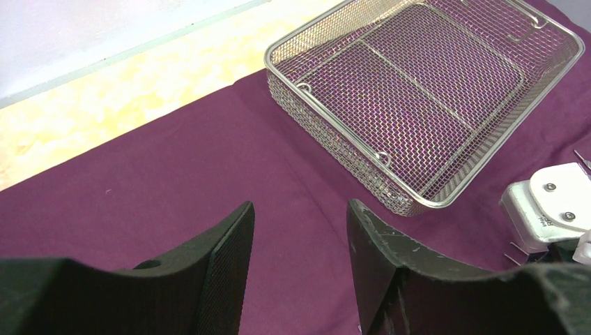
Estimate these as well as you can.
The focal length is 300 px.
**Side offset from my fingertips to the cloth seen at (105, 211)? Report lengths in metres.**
Maybe 0.203 m left.

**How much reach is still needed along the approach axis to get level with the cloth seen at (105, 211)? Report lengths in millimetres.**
84 mm or so.

